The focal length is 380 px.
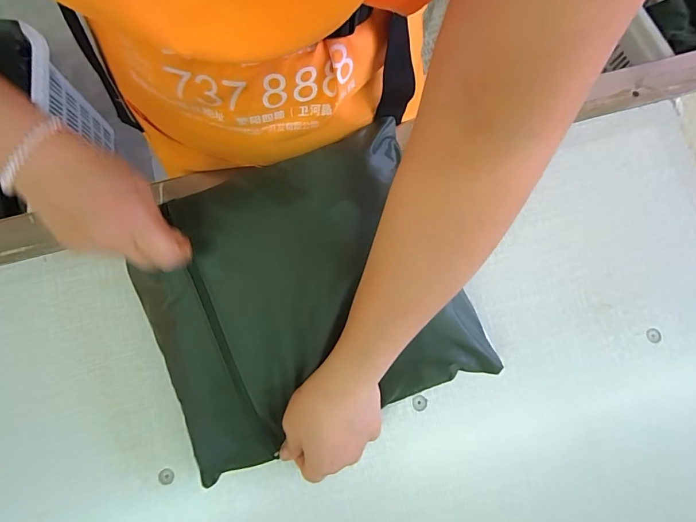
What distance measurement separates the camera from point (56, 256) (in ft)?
1.258

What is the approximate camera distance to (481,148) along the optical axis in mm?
195

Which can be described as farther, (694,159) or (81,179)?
(694,159)

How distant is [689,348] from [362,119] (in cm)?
38.7

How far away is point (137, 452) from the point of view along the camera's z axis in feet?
1.162

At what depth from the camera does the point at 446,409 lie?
0.367 metres

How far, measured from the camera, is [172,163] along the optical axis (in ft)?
1.357

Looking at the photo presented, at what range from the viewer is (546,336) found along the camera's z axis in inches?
15.03

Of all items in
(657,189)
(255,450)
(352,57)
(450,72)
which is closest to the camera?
(450,72)

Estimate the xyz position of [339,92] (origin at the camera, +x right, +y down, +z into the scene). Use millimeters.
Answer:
(-7, -134, 304)

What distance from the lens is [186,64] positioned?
0.902ft

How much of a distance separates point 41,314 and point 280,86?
328mm

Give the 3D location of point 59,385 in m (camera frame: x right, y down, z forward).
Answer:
(-0.282, 0.122, 0.375)

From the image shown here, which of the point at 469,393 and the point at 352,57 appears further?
the point at 469,393

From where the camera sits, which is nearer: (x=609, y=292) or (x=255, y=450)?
(x=255, y=450)

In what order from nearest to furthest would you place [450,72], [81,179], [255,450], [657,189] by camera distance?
[450,72]
[81,179]
[255,450]
[657,189]

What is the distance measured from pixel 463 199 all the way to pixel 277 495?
315mm

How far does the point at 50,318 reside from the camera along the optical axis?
1.252ft

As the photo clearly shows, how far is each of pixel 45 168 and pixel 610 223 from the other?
48.6 centimetres

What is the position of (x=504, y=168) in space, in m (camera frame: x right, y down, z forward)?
(0.079, -0.047, 0.193)

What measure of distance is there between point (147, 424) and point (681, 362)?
0.513m

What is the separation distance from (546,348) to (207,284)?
12.88 inches

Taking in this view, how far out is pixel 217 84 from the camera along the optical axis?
0.286 m
